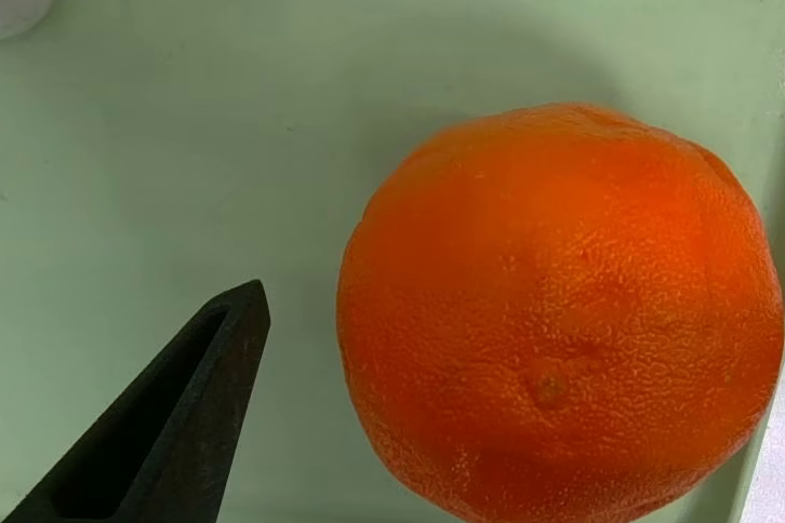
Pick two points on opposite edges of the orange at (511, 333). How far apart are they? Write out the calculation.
Actual size ≈ 6.4 cm
Edges: (346, 375), (774, 268)
Size in the image = √((774 - 346)² + (375 - 268)²) = 441 px
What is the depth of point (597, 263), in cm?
8.9
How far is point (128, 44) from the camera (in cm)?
14.4
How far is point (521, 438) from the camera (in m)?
0.094
